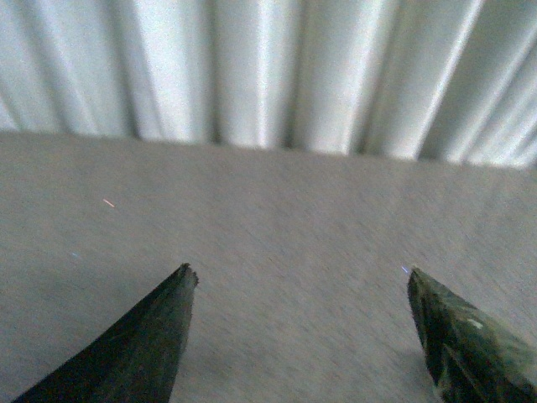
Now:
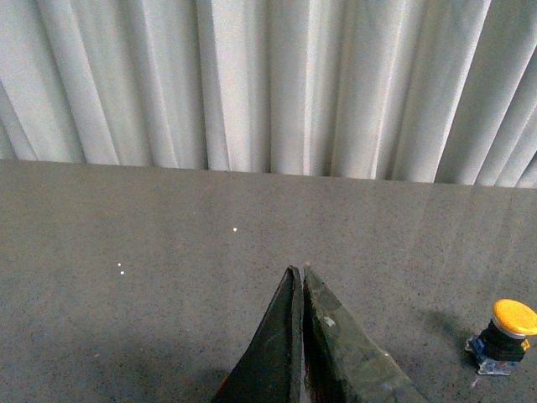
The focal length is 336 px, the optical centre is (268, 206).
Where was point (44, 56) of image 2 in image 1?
out of view
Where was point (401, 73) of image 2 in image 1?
[385, 17]
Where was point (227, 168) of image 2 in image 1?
[163, 136]
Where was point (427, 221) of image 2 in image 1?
[406, 212]
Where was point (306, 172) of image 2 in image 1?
[262, 141]
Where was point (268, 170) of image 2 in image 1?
[214, 138]
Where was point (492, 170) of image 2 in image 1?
[482, 146]
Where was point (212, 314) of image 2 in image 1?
hidden
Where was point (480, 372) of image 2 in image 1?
out of view
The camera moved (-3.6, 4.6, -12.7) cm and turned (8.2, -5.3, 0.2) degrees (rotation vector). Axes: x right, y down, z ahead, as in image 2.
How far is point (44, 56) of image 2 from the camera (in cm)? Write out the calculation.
Same point in image 1: out of view, so can't triangulate
Depth ≈ 60.9 cm
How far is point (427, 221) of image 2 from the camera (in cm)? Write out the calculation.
Same point in image 1: (406, 212)
Lens distortion: small
Corrected for the turn = (406, 212) rotated by (-8.2, 5.3, -0.2) degrees = (446, 261)
Shift in y = 261 − 221 = 40 px
Pixels from centre = 261 − 206 = 55 px
Depth = (focal length × move down − pixels from centre × move ahead) / shift = (336 × 4.6 − 55 × (-12.7)) / 40 = (1545.6 − (-698.5)) / 40 = 2244.1 / 40 = 56.1 cm
